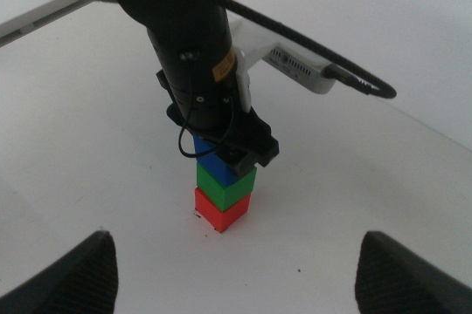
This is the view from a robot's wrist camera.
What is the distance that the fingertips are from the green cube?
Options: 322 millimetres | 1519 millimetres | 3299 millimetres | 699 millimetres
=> 322 millimetres
